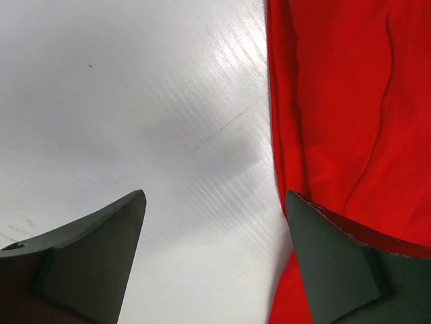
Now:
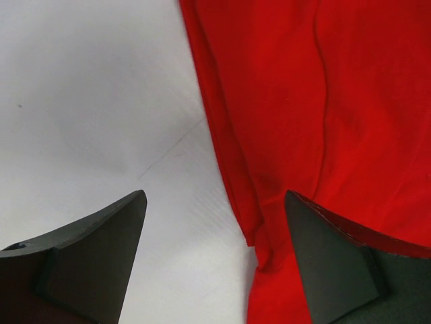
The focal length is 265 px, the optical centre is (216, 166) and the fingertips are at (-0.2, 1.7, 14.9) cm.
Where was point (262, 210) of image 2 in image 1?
[310, 189]
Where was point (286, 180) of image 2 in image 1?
[340, 156]
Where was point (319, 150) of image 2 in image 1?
[374, 129]
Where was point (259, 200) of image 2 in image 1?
[309, 178]
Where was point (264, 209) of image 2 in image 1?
[312, 187]
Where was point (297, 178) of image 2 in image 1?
[351, 155]
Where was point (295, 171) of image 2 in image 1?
[349, 148]
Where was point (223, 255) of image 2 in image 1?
[260, 235]
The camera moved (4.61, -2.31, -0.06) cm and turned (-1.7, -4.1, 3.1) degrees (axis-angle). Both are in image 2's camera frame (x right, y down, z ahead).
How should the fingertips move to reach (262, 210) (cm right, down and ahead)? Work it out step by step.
In image 1: (310, 189)
Lens distortion: small
With the camera's turn undone = (310, 189) rotated by (1.7, 4.1, -3.1) degrees = (333, 176)
Parallax in x = 333 - 262 = 71 px
Pixels from centre = 333 - 216 = 117 px
Depth = (focal length * move right - pixels from centre * move ahead) / parallax = (265 * 4.61 - 117 * (-0.06)) / 71 = (1221.65 - (-7.02)) / 71 = 1228.67 / 71 = 17.3 cm
Right of the camera = (x - centre x) * depth / focal length = (262 - 216) * 17.3 / 265 = 3.0 cm
Down from the camera = (y - centre y) * depth / focal length = (210 - 166) * 17.3 / 265 = 2.9 cm
Offset = (right, down, depth) - fingertips = (3.0, 2.9, 17.3) - (-0.2, 1.7, 14.9) = (3.2, 1.2, 2.4) cm
Between the fingers? no
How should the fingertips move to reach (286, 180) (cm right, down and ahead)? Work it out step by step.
In image 1: (340, 156)
Lens distortion: small
With the camera's turn undone = (340, 156) rotated by (1.7, 4.1, -3.1) degrees = (363, 140)
Parallax in x = 363 - 286 = 77 px
Pixels from centre = 363 - 216 = 147 px
Depth = (focal length * move right - pixels from centre * move ahead) / parallax = (265 * 4.61 - 147 * (-0.06)) / 77 = (1221.65 - (-8.82)) / 77 = 1230.47 / 77 = 16.0 cm
Right of the camera = (x - centre x) * depth / focal length = (286 - 216) * 16.0 / 265 = 4.2 cm
Down from the camera = (y - centre y) * depth / focal length = (180 - 166) * 16.0 / 265 = 0.8 cm
Offset = (right, down, depth) - fingertips = (4.2, 0.8, 16.0) - (-0.2, 1.7, 14.9) = (4.4, -0.9, 1.1) cm
Between the fingers? maybe
